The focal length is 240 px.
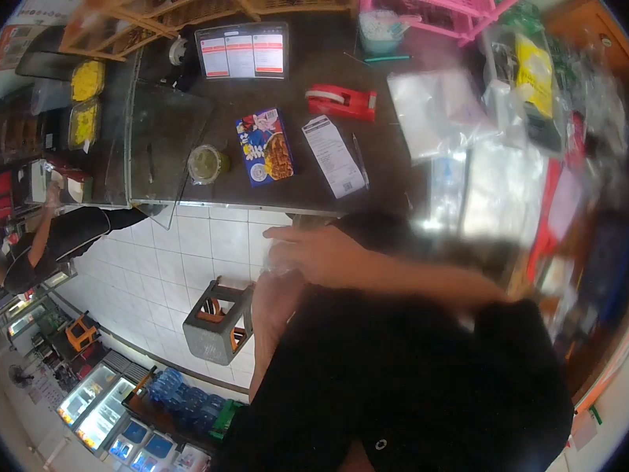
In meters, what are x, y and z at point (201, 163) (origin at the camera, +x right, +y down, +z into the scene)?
(-0.275, -0.176, 0.529)

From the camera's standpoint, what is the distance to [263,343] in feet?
1.270

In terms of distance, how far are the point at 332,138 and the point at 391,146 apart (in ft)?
0.488

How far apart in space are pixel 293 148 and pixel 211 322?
3.930 ft

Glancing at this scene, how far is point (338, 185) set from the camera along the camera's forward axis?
0.572 m

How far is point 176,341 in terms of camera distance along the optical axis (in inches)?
75.42

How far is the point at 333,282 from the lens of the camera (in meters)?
0.356

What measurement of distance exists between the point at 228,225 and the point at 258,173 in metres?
1.119

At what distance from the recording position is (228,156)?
0.618 meters

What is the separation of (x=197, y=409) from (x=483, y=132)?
123.04 inches

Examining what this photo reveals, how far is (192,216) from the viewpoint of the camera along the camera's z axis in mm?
1566

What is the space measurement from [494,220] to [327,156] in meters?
0.497

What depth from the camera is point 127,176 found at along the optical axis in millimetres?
658

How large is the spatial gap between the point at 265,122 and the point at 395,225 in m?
0.413

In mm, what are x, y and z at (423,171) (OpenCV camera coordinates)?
(274, -161, 553)

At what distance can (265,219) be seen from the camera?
1.577 m

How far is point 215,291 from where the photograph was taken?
5.486ft

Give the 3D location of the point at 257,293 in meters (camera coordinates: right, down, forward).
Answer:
(-0.093, 0.094, 0.383)
